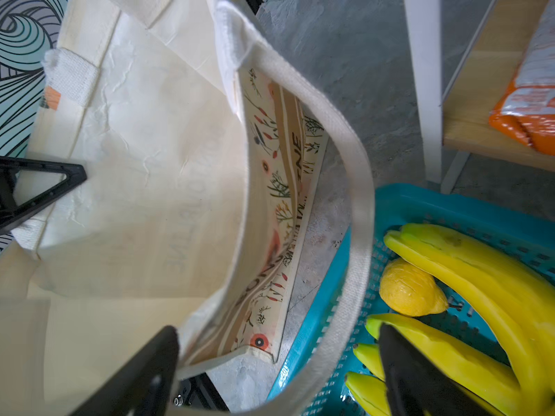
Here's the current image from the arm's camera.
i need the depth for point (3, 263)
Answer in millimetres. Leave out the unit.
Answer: 216
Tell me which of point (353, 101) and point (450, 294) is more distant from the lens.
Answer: point (353, 101)
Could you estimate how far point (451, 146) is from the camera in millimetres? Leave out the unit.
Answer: 156
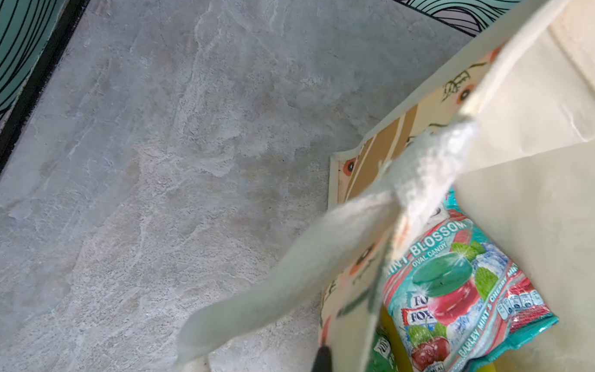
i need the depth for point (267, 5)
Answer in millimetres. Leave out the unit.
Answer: 426
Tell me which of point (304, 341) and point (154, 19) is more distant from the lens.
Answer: point (154, 19)
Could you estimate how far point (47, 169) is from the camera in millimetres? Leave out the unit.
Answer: 325
